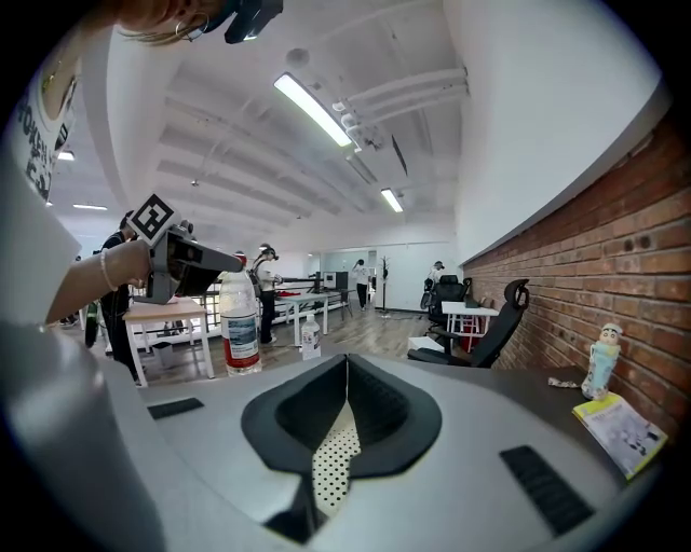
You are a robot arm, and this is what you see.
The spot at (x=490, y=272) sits 1.66 meters from the camera.
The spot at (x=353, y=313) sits 4.89 meters from the camera.
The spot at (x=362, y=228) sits 5.54 meters from the camera.
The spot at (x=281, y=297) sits 2.60 meters from the camera.
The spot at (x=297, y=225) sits 6.55 meters from the camera.
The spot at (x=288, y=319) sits 3.83 meters from the camera.
